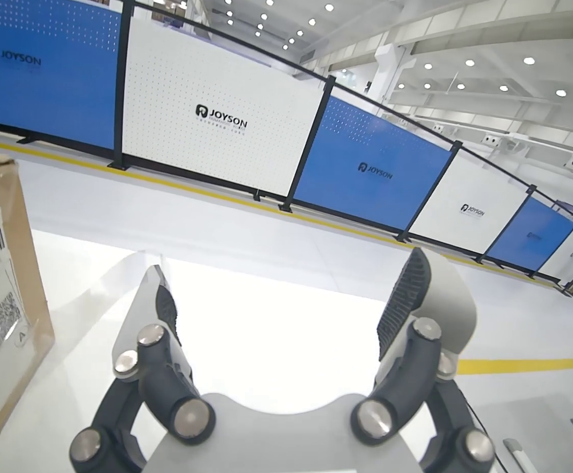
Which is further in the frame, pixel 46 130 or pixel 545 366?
pixel 46 130

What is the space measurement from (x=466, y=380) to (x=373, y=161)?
1.871 m

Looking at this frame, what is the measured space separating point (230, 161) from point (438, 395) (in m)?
2.258

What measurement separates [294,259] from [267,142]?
1.112 m

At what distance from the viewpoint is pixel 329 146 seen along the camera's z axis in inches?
87.59

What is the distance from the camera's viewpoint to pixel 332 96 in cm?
202.9

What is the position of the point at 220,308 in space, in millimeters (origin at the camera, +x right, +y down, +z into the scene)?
(-82, 92, 310)

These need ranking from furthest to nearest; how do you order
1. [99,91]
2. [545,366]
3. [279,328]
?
[99,91] → [545,366] → [279,328]

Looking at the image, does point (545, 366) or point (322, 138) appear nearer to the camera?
point (545, 366)

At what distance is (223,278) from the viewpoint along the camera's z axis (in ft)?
1.171

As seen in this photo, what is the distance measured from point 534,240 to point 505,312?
7.235 feet

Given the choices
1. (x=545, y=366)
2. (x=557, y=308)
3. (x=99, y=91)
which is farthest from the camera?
(x=557, y=308)

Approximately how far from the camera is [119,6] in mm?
1550

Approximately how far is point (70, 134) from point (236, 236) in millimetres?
1576

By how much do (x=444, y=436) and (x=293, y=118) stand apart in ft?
7.382

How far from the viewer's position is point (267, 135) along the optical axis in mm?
2100

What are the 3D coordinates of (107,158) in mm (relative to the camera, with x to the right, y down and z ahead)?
(-1468, -626, 2021)

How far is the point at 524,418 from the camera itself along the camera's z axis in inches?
39.98

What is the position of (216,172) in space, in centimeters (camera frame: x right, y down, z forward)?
(-61.8, -54.3, 218.8)

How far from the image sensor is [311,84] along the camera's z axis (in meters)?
1.955

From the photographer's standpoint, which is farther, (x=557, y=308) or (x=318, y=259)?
(x=557, y=308)

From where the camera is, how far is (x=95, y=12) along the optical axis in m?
1.526

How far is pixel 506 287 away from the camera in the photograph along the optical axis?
2.366 m
